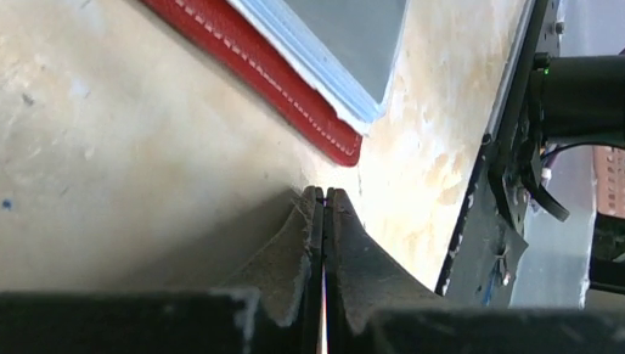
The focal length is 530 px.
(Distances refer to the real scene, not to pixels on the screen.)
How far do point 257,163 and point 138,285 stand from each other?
42mm

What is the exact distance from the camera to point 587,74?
336 millimetres

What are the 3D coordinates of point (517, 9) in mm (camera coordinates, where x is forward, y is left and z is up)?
(351, -142, 116)

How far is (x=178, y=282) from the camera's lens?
11.5cm

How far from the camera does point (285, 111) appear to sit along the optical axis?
138 millimetres

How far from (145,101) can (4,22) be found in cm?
2.9

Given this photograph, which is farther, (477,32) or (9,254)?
(477,32)

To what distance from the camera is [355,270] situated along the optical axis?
0.088 metres

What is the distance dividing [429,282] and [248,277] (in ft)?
0.581

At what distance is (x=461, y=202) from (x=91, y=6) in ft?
0.735

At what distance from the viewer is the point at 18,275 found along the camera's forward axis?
8.6cm

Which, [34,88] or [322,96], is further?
[322,96]

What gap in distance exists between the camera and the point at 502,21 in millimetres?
324

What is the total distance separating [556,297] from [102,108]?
54.6 centimetres

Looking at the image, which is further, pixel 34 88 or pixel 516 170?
pixel 516 170

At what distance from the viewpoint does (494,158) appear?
313 millimetres

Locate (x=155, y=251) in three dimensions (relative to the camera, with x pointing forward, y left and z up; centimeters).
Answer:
(10.9, 3.2, -1.5)

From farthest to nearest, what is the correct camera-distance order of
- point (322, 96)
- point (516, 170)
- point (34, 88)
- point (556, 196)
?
point (556, 196)
point (516, 170)
point (322, 96)
point (34, 88)

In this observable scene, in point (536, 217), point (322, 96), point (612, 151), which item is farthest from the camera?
point (612, 151)

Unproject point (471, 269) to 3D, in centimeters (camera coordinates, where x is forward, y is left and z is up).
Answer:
(29.4, -8.8, -5.1)

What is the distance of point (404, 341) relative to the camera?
0.106 ft

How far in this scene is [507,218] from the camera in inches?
13.14

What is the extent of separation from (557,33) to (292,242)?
400 millimetres
